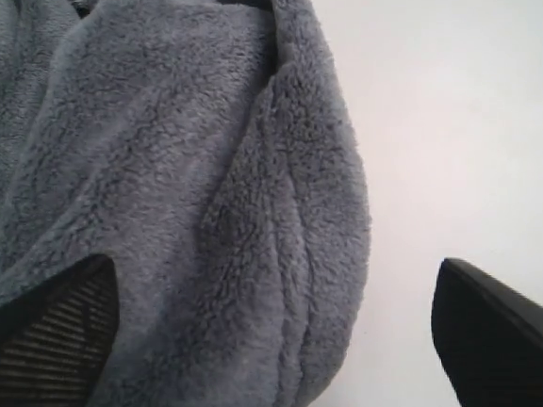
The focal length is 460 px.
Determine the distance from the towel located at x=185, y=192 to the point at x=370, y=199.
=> approximately 13.0 cm
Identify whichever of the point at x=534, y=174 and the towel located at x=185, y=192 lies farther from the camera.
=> the point at x=534, y=174
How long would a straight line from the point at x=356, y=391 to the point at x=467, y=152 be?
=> approximately 13.0 cm
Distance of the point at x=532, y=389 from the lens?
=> approximately 7.7 cm
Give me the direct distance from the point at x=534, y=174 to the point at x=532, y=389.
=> approximately 18.5 cm
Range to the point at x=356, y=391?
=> approximately 22.3 cm
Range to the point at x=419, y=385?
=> approximately 22.2 cm
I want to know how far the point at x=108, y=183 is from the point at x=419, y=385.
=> approximately 17.3 cm
